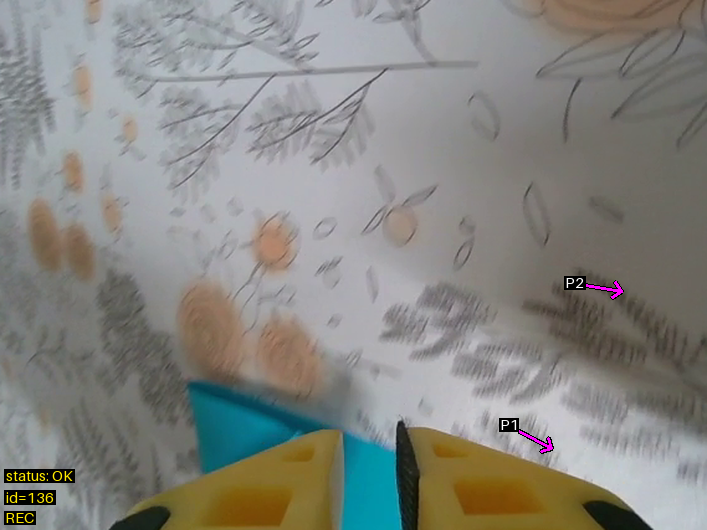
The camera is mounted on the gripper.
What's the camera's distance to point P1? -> 10.9 centimetres.
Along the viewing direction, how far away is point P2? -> 9.5 centimetres.
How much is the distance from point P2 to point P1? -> 4.1 centimetres.
